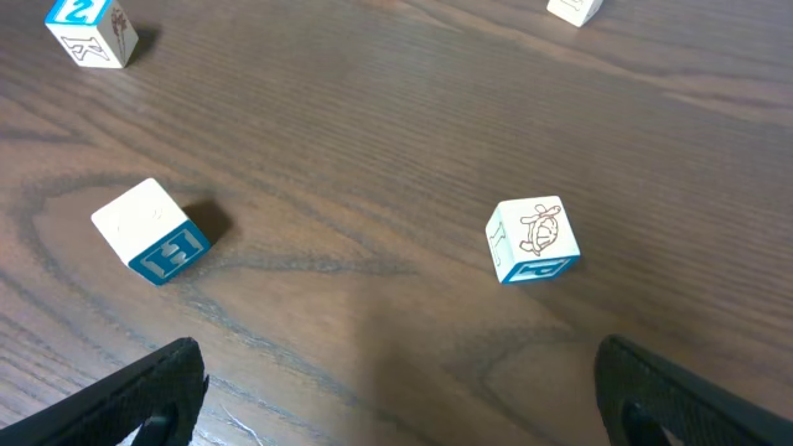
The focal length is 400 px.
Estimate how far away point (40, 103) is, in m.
0.234
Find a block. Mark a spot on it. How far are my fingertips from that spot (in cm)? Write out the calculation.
Where the fingertips would meet: pixel (392, 369), depth ≈ 9.5 cm
Block: pixel (157, 242), depth ≈ 16.7 cm
Forward = object depth − fingertip depth = 16.7 − 9.5 = 7.2 cm
Right of the fingertips ≈ -9.8 cm
Down from the fingertips ≈ -2.6 cm
Distance = √(forward² + right² + down²) = √(7.2² + (-9.8)² + (-2.6)²) = 12.4 cm
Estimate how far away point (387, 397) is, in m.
0.170
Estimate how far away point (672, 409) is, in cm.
6.4
